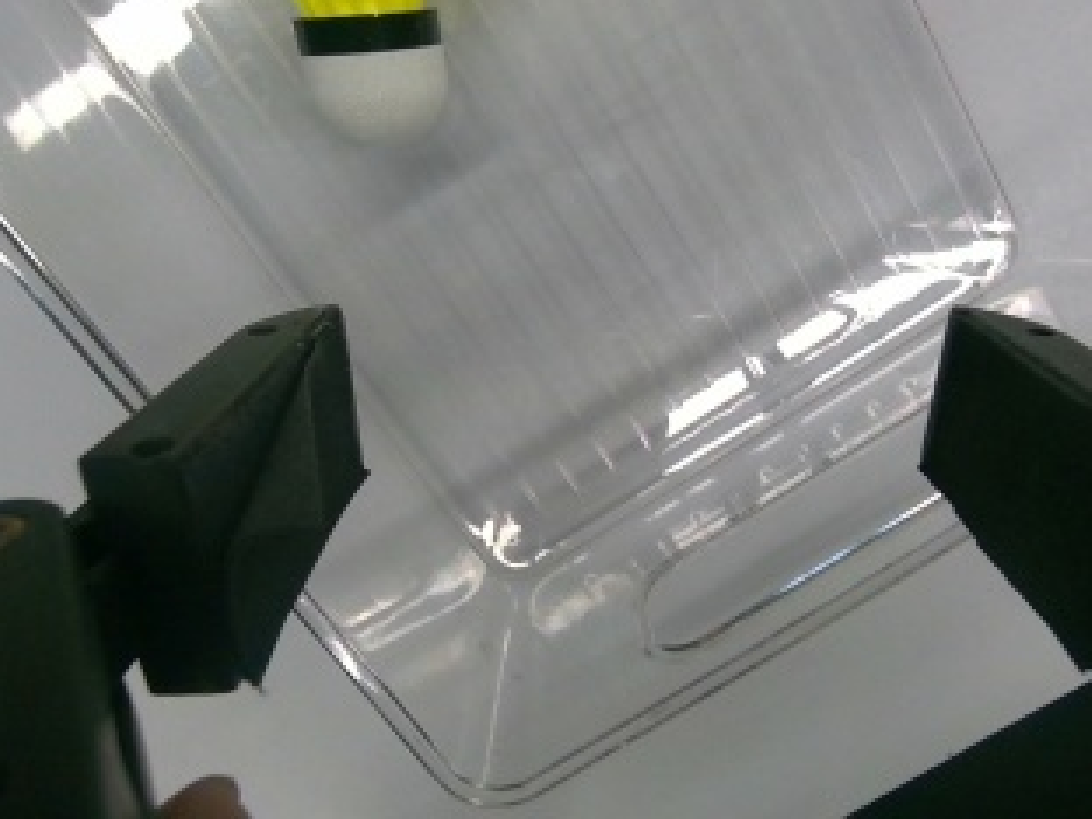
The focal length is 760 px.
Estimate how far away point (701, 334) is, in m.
0.183
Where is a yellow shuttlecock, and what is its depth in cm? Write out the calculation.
Location: (369, 36)
Edge pixels: (306, 66), (437, 44)
Size in the image = sqrt((437 - 306)^2 + (66 - 44)^2) = 133 px
Physical size: about 2.4 cm
Depth = focal length * physical size / size in the image = 760 * 2.4 / 133 = 13.7 cm
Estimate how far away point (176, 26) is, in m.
0.157
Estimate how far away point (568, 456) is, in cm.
18.8
